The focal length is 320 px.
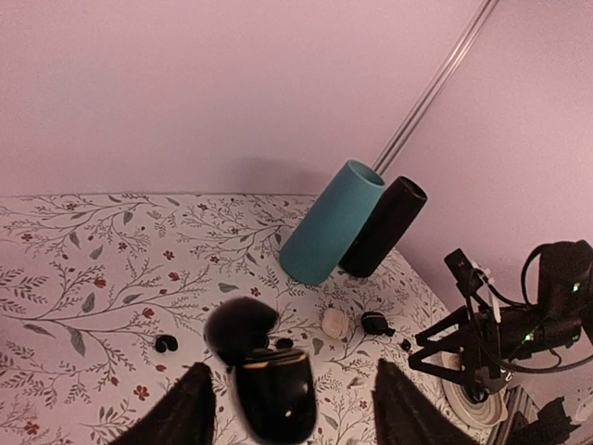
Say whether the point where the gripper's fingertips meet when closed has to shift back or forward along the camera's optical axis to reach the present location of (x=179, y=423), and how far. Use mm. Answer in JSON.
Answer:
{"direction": "back", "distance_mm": 30}

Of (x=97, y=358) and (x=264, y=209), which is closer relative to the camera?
(x=97, y=358)

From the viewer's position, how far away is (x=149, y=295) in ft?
1.227

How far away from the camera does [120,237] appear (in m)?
0.415

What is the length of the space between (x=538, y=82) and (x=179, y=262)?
87.7cm

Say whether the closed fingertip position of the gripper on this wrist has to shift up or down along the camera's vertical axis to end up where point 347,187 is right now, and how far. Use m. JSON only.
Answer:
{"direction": "up", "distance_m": 0.096}

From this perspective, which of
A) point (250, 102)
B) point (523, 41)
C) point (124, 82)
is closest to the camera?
point (124, 82)

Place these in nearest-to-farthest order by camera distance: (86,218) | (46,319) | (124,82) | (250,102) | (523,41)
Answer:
1. (46,319)
2. (124,82)
3. (86,218)
4. (250,102)
5. (523,41)

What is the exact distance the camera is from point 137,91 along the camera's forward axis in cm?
38.3

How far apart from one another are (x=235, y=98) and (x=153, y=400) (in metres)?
0.449

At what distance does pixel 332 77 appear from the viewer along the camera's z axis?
0.571 m

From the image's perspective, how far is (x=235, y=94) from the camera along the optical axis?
484 mm

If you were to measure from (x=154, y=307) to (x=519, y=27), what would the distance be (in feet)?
3.284

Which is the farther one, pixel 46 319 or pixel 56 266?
pixel 56 266

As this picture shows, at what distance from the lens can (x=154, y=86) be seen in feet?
1.294

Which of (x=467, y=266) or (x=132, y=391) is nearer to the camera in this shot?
(x=132, y=391)

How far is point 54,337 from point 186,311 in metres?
0.176

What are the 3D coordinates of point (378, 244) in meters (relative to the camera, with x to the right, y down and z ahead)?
(0.163, 0.050, 0.589)

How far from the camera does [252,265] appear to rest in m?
0.517

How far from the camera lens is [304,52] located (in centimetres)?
49.6

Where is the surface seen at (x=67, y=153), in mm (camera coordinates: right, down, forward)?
(-329, -94, 373)

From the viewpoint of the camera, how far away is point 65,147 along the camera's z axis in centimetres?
36.6

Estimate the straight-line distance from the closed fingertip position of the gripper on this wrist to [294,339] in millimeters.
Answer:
365

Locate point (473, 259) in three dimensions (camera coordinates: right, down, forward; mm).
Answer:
(463, 106, 721)

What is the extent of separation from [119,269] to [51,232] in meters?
0.116

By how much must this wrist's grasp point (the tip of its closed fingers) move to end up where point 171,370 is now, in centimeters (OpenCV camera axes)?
(-13.8, 12.1, 22.0)

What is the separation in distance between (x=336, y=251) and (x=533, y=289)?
0.543 metres
